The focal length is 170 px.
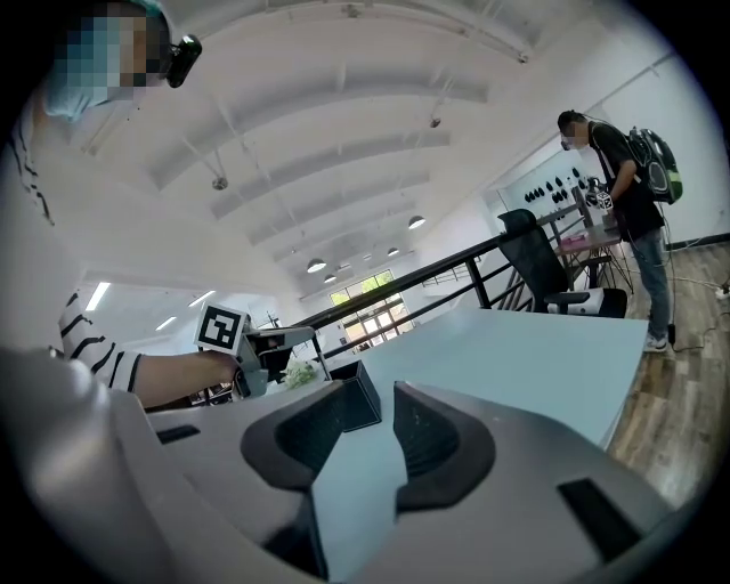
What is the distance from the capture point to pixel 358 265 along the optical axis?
728.6cm

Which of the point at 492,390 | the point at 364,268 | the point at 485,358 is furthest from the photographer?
the point at 364,268

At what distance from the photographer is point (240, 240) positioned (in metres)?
3.924

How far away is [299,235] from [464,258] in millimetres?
5288

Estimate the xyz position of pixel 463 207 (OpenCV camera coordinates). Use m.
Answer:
(2.962, -2.699, 4.562)

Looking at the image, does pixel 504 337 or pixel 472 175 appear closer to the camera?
pixel 504 337

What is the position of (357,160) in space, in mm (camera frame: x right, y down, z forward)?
(-208, -2954, 3221)

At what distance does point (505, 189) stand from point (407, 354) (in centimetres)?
668.4

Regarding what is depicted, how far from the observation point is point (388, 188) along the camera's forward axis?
4814mm

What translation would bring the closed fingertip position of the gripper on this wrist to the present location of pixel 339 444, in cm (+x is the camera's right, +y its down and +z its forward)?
(-5.2, 26.3, 18.9)

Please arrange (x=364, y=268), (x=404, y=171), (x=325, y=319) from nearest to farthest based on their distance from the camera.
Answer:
(x=325, y=319)
(x=404, y=171)
(x=364, y=268)

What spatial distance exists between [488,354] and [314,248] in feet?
20.420

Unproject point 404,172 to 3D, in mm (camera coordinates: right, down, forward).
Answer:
(1071, -3514, 4304)

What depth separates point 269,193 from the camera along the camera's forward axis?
3.187m

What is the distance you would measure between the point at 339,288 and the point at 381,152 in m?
5.326

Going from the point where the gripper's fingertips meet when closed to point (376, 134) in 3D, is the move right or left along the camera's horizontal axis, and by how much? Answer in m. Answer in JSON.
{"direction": "right", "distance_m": 0.211}

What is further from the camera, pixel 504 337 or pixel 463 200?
pixel 463 200

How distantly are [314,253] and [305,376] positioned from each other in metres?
6.220

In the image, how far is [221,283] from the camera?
125.58 inches

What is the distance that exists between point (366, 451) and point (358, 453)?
1.6 cm

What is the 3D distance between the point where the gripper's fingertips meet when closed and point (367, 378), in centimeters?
31.7

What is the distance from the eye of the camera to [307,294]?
7.146m

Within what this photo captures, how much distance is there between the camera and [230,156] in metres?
1.910

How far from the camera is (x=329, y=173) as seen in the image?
345.1 centimetres

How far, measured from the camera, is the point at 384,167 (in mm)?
3911

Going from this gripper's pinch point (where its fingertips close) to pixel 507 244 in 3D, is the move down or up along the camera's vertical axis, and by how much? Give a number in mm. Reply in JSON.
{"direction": "up", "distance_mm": 375}

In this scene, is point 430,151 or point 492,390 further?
point 430,151
